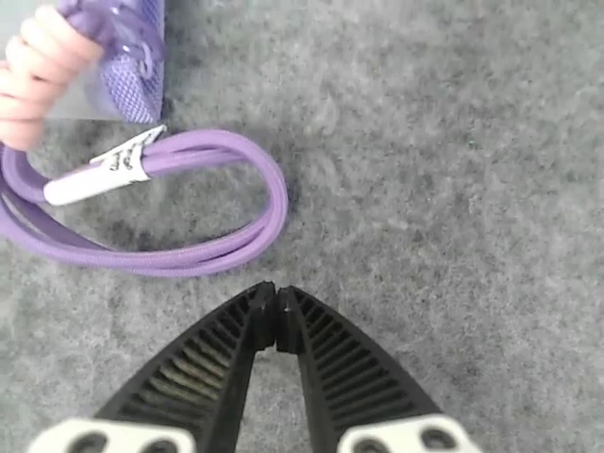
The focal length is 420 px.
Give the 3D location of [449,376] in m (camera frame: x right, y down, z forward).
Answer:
(0.044, 0.047, 0.135)

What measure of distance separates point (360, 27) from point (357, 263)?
8.1 cm

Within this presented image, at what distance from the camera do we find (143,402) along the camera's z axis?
0.273ft

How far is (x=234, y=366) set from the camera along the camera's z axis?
9.3cm

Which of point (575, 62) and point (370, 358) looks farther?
point (575, 62)

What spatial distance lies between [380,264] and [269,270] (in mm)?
36

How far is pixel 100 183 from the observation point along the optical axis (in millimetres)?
119

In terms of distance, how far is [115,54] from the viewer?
11.4cm

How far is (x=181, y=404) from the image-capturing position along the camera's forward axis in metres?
0.08

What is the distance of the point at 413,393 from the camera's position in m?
0.09

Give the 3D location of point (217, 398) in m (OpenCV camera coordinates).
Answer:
(-0.019, 0.034, 0.085)

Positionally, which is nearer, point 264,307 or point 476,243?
point 264,307

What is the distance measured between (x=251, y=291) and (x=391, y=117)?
0.07 metres

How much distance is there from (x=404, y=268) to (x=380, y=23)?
0.277 ft

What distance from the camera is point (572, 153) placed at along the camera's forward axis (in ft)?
0.48

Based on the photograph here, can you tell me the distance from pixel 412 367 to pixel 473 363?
0.063ft

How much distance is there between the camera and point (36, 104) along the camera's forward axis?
105 millimetres

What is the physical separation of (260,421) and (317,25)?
13.0 cm

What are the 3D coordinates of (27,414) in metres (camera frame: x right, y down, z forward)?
(-0.086, 0.057, 0.128)

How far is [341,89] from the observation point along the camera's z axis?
144mm
